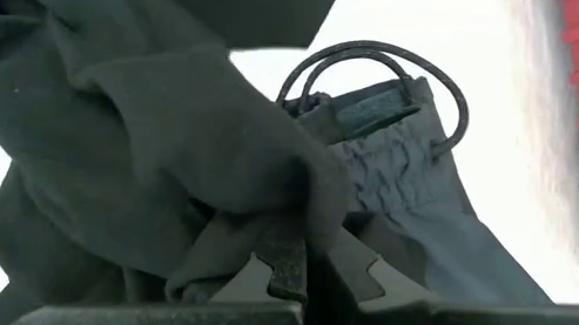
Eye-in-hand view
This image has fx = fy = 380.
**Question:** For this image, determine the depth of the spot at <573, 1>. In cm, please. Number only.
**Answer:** 28.9

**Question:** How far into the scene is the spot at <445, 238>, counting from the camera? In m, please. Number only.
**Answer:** 0.204

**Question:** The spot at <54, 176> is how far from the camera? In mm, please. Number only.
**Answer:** 141

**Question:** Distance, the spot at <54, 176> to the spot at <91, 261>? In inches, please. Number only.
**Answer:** 1.5

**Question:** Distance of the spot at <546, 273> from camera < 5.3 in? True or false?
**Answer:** false

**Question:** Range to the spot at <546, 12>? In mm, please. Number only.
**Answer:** 308

